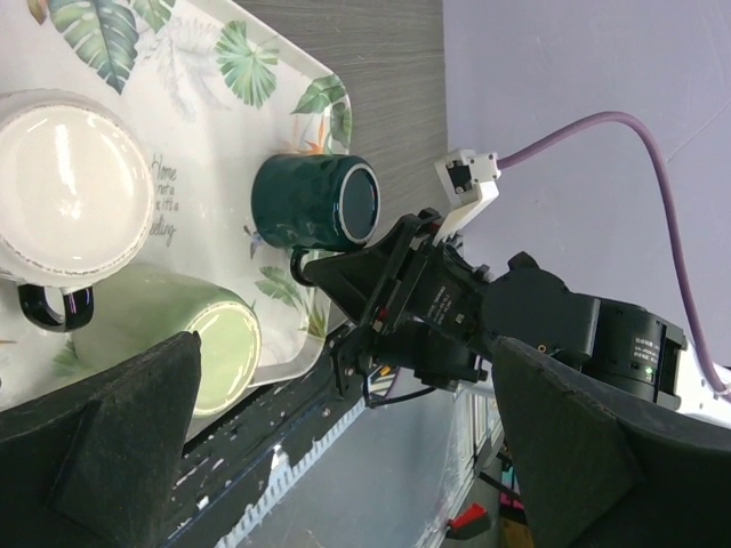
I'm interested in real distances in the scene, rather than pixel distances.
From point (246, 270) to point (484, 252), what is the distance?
521 millimetres

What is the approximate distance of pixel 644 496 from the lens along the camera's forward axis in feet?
0.230

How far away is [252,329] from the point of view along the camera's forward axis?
1.055 feet

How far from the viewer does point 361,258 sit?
15.90 inches

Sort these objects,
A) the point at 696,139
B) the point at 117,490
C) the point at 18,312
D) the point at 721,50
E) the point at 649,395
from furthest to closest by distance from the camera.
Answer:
the point at 696,139 > the point at 721,50 > the point at 649,395 > the point at 18,312 > the point at 117,490

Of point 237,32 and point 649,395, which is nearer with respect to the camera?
point 649,395

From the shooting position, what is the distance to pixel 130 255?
0.771 ft

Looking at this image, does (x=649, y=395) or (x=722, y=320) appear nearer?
(x=649, y=395)

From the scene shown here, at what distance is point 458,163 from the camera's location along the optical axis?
0.358m

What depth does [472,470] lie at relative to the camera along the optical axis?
3.633ft

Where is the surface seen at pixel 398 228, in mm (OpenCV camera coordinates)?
(25, -34, 377)

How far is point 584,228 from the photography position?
0.753 m

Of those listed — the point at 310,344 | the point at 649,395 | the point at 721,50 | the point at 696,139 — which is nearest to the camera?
the point at 649,395

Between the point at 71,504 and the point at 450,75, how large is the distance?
0.789 m

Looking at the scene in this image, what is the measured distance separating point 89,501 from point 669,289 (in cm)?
80.5

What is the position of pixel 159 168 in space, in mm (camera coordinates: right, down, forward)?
(-147, -75, 347)

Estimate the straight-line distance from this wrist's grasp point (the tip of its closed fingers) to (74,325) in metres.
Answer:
0.174

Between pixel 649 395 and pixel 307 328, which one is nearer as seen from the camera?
pixel 649 395

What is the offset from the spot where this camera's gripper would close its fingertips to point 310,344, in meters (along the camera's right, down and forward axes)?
(-0.053, 0.056, 0.374)

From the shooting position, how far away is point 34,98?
19.3cm

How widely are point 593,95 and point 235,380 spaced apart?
0.625 metres

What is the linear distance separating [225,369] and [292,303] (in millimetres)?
194

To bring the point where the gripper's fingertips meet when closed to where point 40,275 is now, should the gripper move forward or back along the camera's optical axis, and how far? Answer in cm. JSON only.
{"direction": "forward", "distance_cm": 5.2}

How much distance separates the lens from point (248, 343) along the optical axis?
1.049 feet

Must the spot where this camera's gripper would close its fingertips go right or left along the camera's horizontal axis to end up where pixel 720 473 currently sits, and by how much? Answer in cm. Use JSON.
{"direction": "right", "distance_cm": 4.7}

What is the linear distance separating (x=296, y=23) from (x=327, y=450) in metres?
0.465

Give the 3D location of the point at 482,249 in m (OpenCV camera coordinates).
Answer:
(0.200, -0.042, 0.851)
